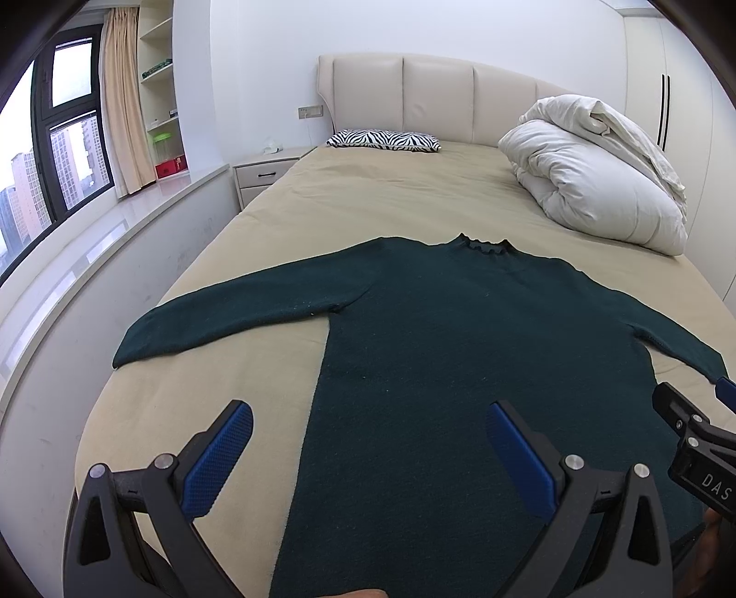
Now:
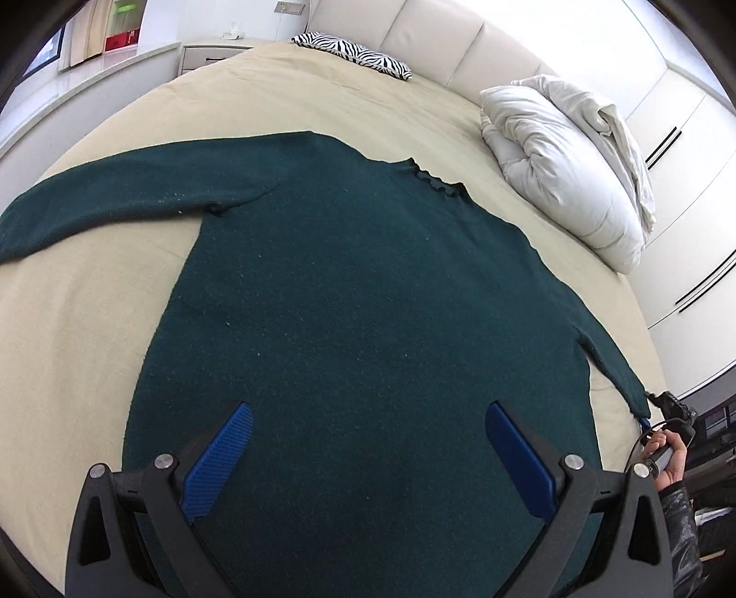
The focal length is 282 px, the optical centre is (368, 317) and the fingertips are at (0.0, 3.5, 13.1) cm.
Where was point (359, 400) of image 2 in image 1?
[454, 411]
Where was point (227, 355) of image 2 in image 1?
[365, 395]
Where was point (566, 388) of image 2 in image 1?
[626, 378]
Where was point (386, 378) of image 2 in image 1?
[472, 395]
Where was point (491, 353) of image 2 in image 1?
[550, 366]
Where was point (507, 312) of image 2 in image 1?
[560, 332]
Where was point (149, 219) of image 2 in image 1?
[288, 321]
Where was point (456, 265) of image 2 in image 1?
[512, 309]
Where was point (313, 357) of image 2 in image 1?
[421, 389]
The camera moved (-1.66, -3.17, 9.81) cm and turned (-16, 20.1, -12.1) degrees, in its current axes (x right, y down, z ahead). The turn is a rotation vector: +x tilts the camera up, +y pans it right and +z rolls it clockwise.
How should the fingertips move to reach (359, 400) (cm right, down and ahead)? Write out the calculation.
In image 1: (454, 411)
Lens distortion: too large to triangulate
Depth by eye: about 16.9 cm
Right of the camera = (x - centre x) * depth / focal length = (359 - 368) * 16.9 / 282 = -0.5 cm
Down from the camera = (y - centre y) * depth / focal length = (400 - 317) * 16.9 / 282 = 5.0 cm
Offset = (right, down, depth) - fingertips = (-0.5, 5.0, 16.9) - (0.0, 3.5, 13.1) = (-0.5, 1.5, 3.8) cm
Would the fingertips close on that exact spot? no
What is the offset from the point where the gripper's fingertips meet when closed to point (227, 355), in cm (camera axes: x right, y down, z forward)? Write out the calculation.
In image 1: (365, 395)
Lens distortion: small
With the camera's turn undone = (365, 395) rotated by (16, -20.1, 12.1) degrees = (255, 304)
Disparity in y = 304 - 355 = -51 px
Pixels from centre = 304 - 317 = -13 px
Depth = (focal length * move down - pixels from centre * move ahead) / disparity = (282 * (-3.17) - (-13) * 9.81) / (-51) = (-893.94 - (-127.53)) / (-51) = -766.41 / (-51) = 15.0 cm
Right of the camera: about -8.3 cm
Down from the camera: about 2.2 cm
Offset = (right, down, depth) - fingertips = (-8.3, 2.2, 15.0) - (0.0, 3.5, 13.1) = (-8.3, -1.3, 1.9) cm
Would the fingertips close on that exact spot? no
